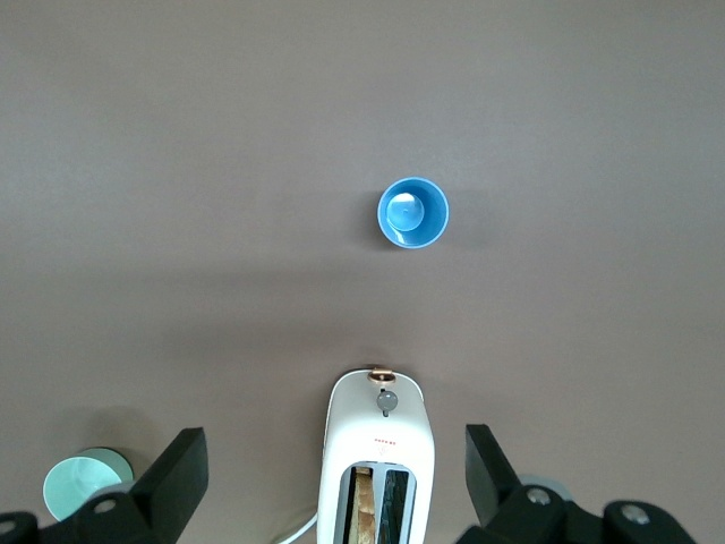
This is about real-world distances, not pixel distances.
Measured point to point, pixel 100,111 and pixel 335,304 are 16.6 inches apart.
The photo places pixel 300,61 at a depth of 23.2 inches.
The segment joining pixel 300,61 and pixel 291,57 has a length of 0.5 inches.
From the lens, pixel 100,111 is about 23.6 inches away.
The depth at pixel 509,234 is 24.4 inches.
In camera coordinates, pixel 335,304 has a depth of 25.2 inches.
